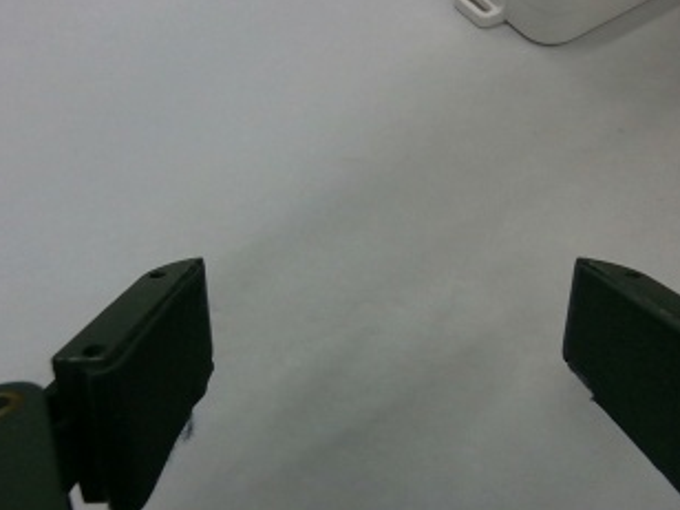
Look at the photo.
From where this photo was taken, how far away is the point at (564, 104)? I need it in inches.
Around 6.4 inches.

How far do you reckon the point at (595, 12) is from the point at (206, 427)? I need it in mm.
About 184 millimeters.

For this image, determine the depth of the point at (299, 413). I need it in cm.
Looks like 12.8 centimeters.

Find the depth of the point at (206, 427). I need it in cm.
Estimated at 13.0 centimeters.

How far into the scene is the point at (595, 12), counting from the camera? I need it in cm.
About 16.3 centimeters from the camera.

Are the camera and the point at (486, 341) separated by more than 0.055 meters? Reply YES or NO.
YES

